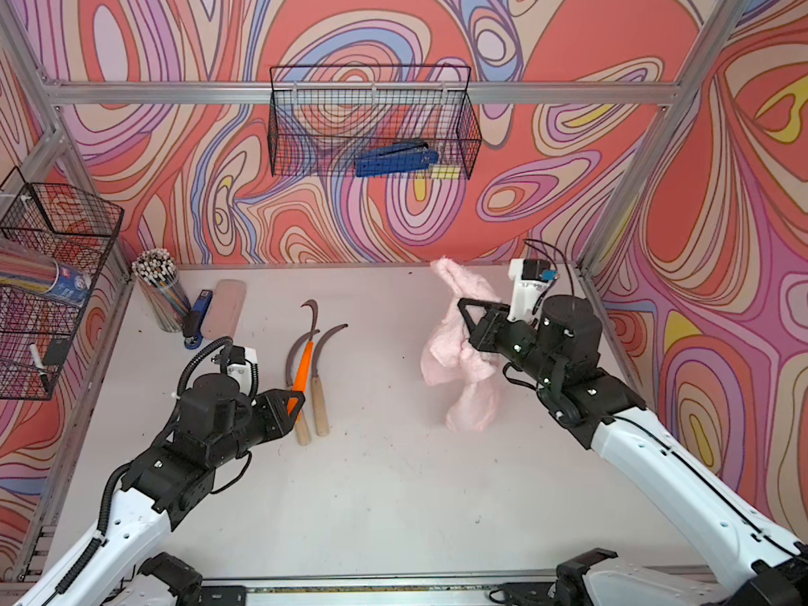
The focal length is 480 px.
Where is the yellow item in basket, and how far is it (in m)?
(439, 173), 0.860 m
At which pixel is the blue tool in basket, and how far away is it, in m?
(419, 156), 0.875 m
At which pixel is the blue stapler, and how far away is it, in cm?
(203, 298), 111.7 cm
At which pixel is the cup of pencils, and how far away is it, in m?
(156, 272), 0.966 m
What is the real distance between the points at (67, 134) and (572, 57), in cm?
98.2
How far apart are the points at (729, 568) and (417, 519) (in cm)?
48.4
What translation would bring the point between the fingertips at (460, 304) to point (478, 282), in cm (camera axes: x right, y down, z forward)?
2.4, -3.5, -1.6
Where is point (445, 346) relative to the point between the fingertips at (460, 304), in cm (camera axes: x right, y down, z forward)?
-3.1, 6.4, -3.0
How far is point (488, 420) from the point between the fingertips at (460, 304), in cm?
20.2
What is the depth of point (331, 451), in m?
0.93
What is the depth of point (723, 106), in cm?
83.2
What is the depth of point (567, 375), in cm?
58.6
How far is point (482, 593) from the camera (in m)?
0.78
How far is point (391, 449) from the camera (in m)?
0.92
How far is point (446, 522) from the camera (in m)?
0.84
